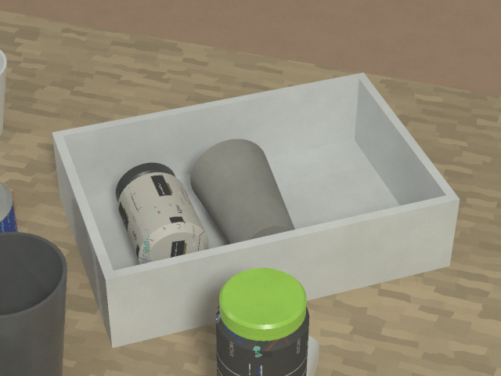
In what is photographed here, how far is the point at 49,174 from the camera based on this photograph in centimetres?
111.9

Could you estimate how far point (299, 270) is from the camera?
0.963 metres

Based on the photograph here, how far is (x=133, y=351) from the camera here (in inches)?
37.09

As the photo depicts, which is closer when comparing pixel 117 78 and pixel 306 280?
pixel 306 280

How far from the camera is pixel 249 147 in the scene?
1036 millimetres

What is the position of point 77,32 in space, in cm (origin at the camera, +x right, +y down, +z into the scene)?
(-19.4, -17.4, 131.7)

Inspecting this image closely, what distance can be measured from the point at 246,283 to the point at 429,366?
20.8cm

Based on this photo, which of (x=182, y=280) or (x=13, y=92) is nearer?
(x=182, y=280)

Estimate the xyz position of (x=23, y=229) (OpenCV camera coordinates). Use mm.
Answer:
(-203, 37, 1057)

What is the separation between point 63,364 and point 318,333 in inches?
8.09

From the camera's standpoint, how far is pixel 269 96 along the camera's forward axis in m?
1.091

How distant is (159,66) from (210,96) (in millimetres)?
81

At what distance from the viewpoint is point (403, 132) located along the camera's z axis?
1047mm

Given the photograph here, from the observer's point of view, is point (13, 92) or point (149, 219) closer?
point (149, 219)

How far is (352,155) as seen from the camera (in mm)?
1139

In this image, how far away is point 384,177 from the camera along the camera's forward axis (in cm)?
110.2

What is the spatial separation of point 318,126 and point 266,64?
162 mm
